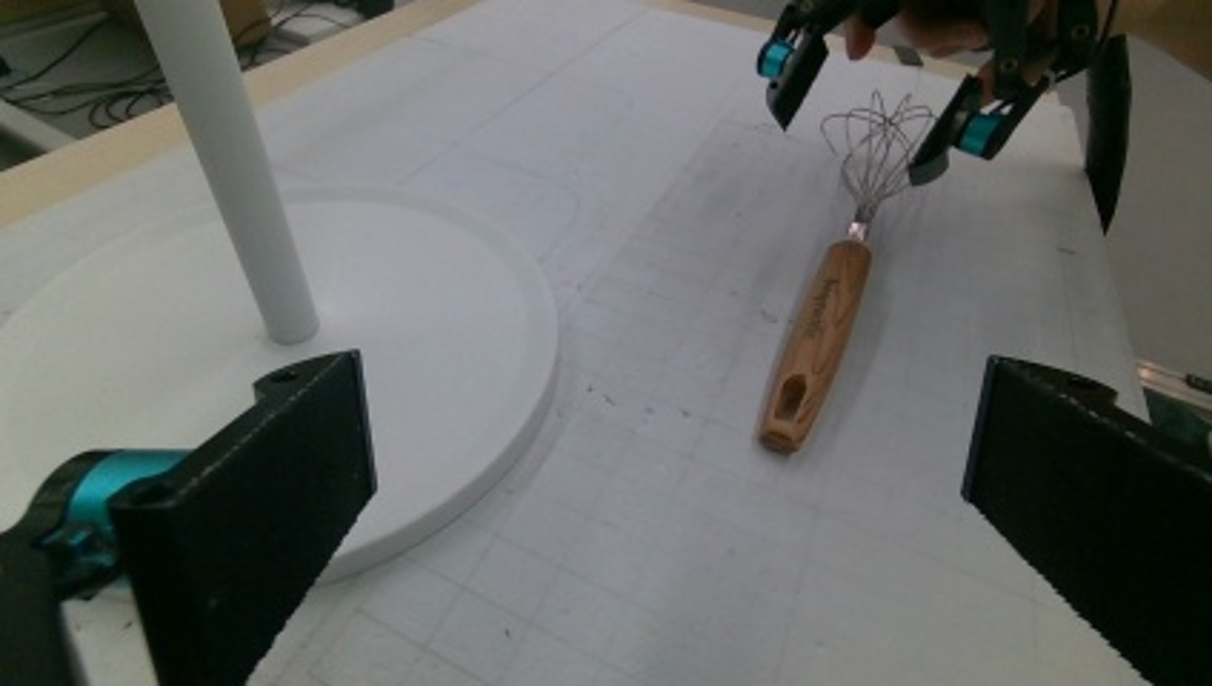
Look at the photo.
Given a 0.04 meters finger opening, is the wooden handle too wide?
No
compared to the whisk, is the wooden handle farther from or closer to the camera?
closer
